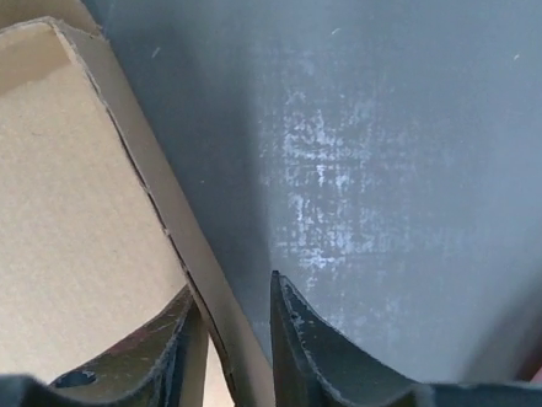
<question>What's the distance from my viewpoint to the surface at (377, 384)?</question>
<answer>Around 72 millimeters.</answer>
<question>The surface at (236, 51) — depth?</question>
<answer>Around 143 millimeters.</answer>
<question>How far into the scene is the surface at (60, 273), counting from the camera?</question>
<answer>Around 155 millimeters.</answer>
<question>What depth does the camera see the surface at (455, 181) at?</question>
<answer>Around 162 millimeters.</answer>
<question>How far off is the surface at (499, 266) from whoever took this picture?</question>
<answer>Around 173 millimeters.</answer>
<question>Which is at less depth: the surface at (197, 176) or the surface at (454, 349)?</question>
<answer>The surface at (197, 176).</answer>
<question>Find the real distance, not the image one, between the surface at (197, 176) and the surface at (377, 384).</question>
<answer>Around 96 millimeters.</answer>
